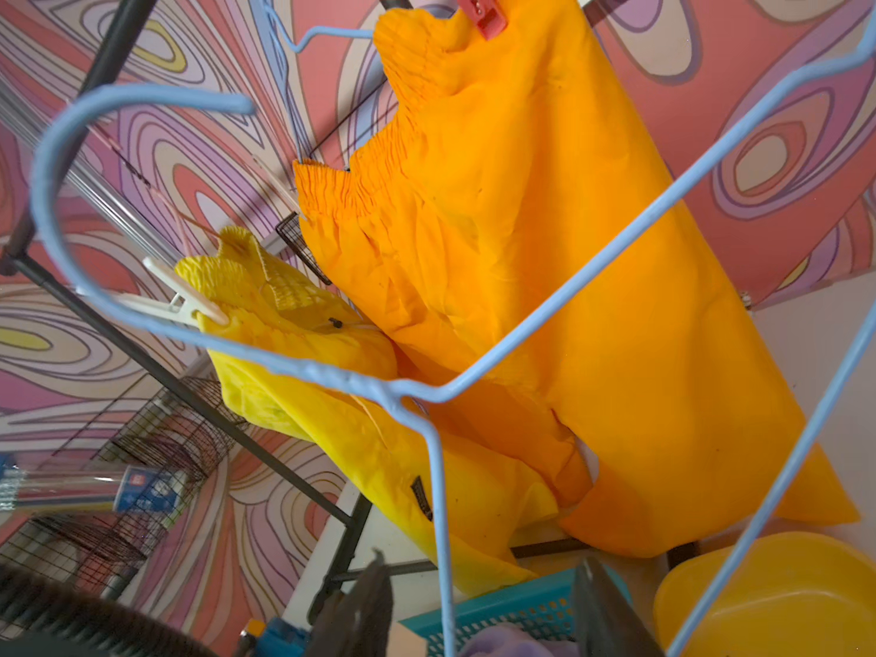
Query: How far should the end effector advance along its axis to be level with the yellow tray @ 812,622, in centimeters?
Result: 13.7
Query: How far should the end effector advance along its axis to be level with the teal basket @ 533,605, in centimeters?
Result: 17.3
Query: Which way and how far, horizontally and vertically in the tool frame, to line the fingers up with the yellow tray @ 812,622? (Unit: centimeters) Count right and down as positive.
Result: [26.6, 24.0]
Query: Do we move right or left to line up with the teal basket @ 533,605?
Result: right
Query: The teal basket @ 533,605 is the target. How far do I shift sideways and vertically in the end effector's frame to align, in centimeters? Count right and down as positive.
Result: [4.4, 27.7]
